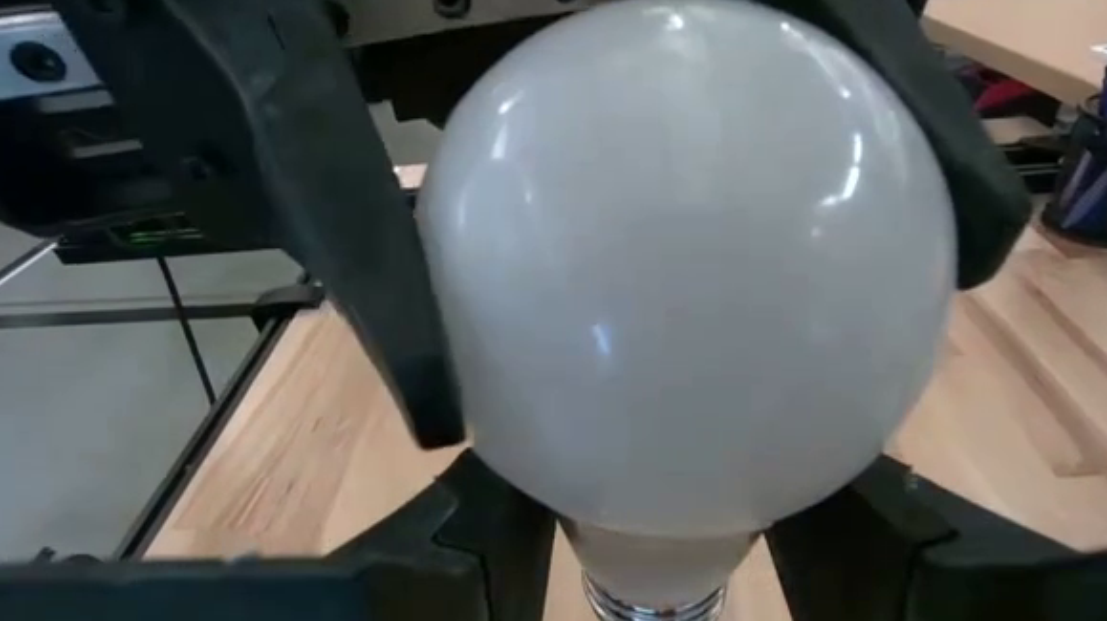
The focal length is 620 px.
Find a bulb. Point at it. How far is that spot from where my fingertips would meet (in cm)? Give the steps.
Where the fingertips would meet: at (656, 439), depth ~ 10.9 cm
Bulb: at (687, 214), depth ~ 5.1 cm
Forward = object depth - fingertip depth = 5.1 - 10.9 = -5.8 cm
Right of the fingertips ~ -0.3 cm
Down from the fingertips ~ -2.8 cm
Distance = sqrt(forward**2 + right**2 + down**2) = sqrt((-5.8)**2 + (-0.3)**2 + (-2.8)**2) = 6.4 cm
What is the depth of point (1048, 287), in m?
0.458
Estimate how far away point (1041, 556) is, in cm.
5.8
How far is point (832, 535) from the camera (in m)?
0.076
